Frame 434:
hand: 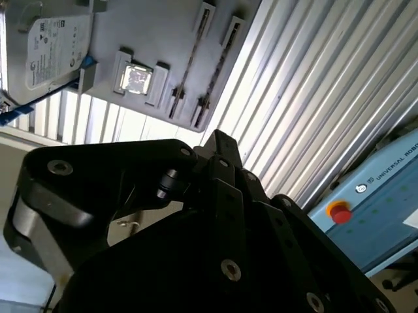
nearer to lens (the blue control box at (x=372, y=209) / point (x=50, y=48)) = point (x=50, y=48)
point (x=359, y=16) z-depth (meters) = 0.302
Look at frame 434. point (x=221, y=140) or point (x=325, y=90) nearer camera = point (x=221, y=140)
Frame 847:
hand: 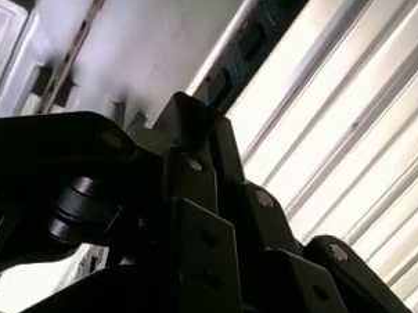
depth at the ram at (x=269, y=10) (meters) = 0.140
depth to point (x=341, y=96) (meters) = 0.250
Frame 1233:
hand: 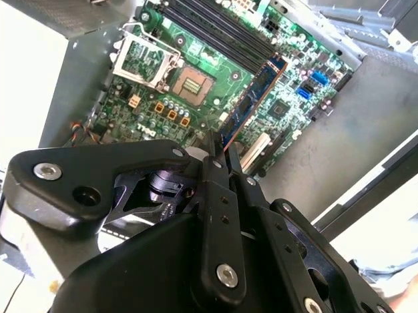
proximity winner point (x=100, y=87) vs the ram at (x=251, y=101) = ram at (x=251, y=101)
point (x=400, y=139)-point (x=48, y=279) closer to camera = point (x=48, y=279)
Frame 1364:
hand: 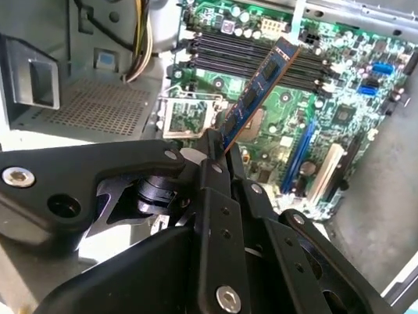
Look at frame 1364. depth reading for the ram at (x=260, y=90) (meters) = 0.142
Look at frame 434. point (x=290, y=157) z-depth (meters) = 0.404
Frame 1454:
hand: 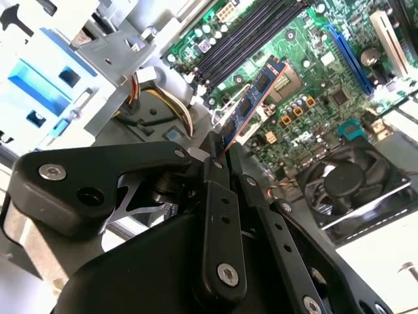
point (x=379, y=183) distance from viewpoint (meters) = 0.249
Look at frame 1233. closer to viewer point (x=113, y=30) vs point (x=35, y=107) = point (x=35, y=107)
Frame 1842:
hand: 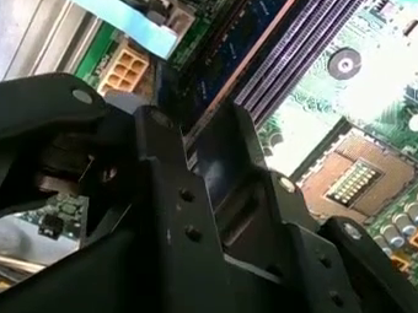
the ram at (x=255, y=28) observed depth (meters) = 0.132
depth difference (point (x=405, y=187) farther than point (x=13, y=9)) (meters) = 0.041
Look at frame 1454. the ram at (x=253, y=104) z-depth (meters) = 0.137
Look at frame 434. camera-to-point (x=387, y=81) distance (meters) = 0.342
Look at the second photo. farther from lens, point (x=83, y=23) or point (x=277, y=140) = point (x=277, y=140)
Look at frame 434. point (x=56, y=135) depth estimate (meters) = 0.383
